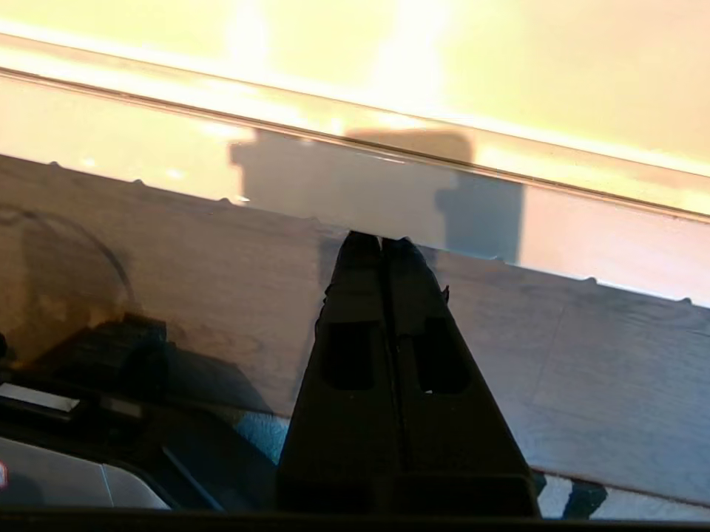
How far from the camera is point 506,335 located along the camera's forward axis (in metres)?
0.55

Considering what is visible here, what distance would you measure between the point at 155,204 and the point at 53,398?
0.24m

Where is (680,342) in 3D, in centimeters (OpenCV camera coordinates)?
(36.2, 8.6, 54.3)

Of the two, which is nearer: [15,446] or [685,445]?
[15,446]

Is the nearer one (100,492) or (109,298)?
(100,492)

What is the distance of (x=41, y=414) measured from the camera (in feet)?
1.20

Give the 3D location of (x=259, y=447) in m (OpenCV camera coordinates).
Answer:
(-0.120, 0.227, 0.589)

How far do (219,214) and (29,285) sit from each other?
0.892 ft

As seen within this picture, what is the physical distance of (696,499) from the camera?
588 millimetres

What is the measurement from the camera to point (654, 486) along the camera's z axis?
1.922 feet

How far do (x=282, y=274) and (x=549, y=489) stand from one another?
419mm

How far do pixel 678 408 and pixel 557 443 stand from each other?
0.14 m

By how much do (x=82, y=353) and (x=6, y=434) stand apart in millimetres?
148

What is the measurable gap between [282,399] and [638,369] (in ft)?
1.38

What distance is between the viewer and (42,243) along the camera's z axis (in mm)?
565

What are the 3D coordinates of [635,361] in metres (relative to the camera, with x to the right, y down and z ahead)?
(0.318, 0.109, 0.551)

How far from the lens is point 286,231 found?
542 mm

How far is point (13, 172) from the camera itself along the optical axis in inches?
21.45

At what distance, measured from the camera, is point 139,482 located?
1.095 ft

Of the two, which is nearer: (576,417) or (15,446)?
(15,446)

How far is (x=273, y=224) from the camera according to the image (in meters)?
0.54
